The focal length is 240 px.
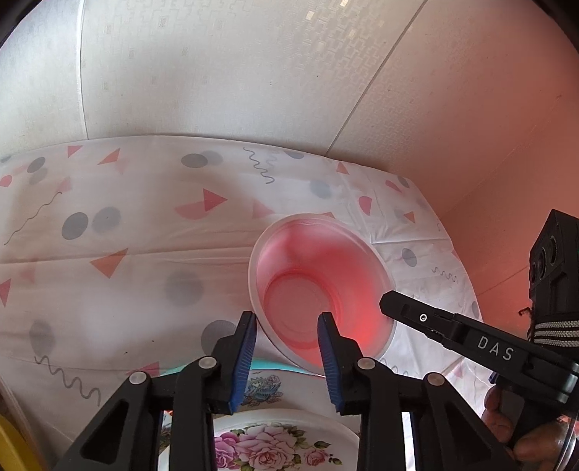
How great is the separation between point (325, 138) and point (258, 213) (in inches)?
8.80

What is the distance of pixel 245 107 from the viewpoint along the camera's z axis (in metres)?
0.281

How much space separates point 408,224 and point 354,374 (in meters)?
0.311

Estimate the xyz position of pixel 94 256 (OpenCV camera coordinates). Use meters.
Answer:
(-0.160, 0.013, 0.143)

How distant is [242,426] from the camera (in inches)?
4.06

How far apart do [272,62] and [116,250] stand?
0.268 m

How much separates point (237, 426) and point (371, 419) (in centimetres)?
9.9

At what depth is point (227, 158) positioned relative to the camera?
26.4 cm

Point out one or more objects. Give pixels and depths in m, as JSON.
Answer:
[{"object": "white patterned cloth", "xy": [135, 280], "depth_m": 0.150}]

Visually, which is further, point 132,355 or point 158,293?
point 158,293

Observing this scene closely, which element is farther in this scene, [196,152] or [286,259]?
[196,152]

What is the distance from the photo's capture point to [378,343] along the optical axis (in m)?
0.142

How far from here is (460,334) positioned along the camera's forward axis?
90 mm

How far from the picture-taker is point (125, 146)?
219mm

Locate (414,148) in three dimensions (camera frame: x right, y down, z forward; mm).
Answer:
(274, -198, 443)

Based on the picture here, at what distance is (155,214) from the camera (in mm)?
188

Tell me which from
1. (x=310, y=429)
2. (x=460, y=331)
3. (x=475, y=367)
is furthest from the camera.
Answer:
(x=475, y=367)

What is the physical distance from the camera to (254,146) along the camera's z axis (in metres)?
0.298
